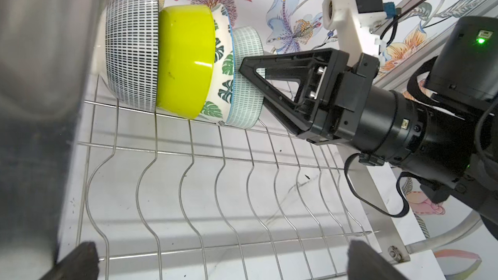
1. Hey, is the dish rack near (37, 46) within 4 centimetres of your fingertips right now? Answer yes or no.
No
